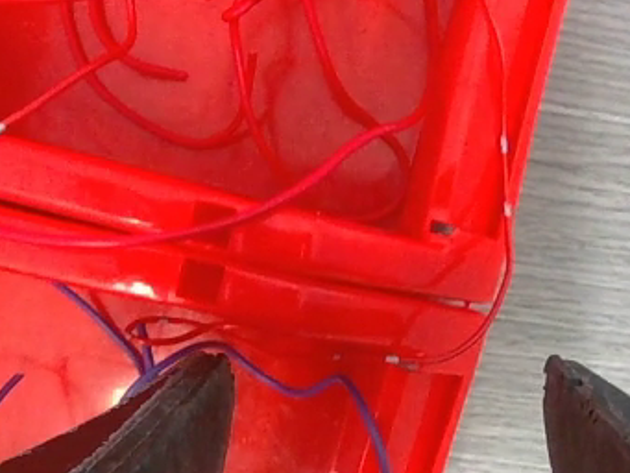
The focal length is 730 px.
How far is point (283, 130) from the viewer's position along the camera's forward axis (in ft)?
0.659

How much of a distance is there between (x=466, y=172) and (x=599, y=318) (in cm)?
7.0

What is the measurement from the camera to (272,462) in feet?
0.655

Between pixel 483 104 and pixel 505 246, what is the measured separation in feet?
0.102

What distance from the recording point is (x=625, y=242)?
0.192 meters

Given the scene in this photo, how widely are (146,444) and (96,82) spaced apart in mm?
130

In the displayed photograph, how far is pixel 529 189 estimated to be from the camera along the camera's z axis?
195mm

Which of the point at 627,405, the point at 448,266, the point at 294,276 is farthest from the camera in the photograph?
the point at 448,266

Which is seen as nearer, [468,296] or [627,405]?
[627,405]

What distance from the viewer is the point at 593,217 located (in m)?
0.193

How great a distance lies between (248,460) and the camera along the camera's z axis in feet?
0.657

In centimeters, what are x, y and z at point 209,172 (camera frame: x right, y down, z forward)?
(-2.8, -1.7, 20.3)

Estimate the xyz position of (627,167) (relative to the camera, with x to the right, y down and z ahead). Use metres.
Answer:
(0.086, -0.019, 0.192)

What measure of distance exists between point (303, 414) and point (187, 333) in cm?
3.8

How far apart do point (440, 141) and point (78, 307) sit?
4.39 inches

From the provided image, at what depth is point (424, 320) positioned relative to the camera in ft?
0.471

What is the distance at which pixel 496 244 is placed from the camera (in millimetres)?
155

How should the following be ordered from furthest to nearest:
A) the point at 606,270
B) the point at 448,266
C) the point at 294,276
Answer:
1. the point at 606,270
2. the point at 448,266
3. the point at 294,276

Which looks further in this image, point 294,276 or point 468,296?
point 468,296

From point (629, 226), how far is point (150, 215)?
5.19 inches

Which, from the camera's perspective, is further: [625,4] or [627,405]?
[625,4]

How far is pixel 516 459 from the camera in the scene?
19.4 centimetres

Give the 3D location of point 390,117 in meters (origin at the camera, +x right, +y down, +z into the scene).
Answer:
(0.021, -0.032, 0.198)
